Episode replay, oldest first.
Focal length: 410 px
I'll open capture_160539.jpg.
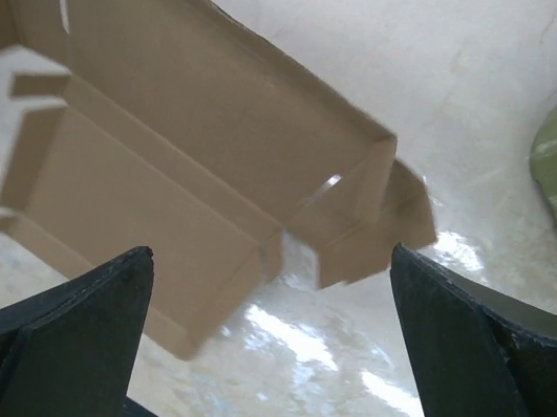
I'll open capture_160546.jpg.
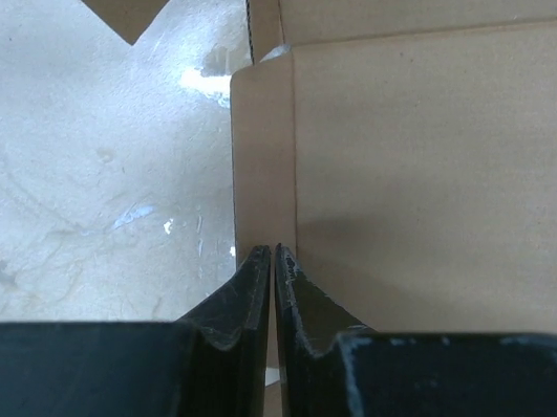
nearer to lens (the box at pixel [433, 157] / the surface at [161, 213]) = The box at pixel [433, 157]
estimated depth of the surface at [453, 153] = 14.7 centimetres
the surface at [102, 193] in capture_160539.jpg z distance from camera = 38.2 centimetres
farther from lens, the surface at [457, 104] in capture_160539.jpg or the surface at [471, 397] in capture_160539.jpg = The surface at [457, 104] in capture_160539.jpg
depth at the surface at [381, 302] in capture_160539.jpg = 38.2 centimetres
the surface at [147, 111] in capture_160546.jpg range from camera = 18.2 centimetres
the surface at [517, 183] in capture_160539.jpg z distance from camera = 37.2 centimetres
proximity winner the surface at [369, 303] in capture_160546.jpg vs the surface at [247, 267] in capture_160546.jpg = The surface at [247, 267] in capture_160546.jpg
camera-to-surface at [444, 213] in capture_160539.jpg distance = 37.9 centimetres
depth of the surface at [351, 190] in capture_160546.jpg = 15.8 centimetres
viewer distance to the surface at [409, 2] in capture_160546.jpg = 14.7 centimetres
